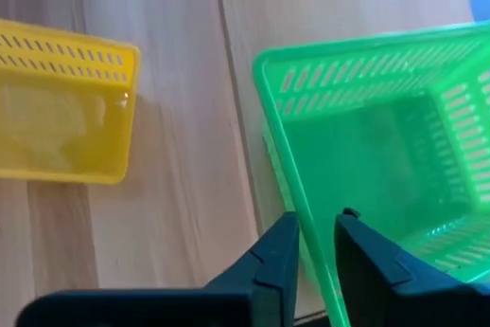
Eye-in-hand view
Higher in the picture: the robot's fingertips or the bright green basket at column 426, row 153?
the bright green basket at column 426, row 153
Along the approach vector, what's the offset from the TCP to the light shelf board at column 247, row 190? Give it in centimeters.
18.8
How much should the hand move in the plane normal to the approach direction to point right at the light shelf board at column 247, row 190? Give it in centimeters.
left: 5.4; down: 7.2
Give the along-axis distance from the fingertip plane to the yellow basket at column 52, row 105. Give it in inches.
7.0
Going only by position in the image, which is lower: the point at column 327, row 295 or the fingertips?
the point at column 327, row 295
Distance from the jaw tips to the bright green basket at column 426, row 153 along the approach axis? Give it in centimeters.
23.4
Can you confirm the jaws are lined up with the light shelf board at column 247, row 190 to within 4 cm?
no
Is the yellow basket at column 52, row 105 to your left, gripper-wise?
yes
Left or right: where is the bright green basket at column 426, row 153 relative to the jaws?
right
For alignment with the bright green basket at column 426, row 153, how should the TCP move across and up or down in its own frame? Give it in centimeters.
right: 14.2; down: 4.6
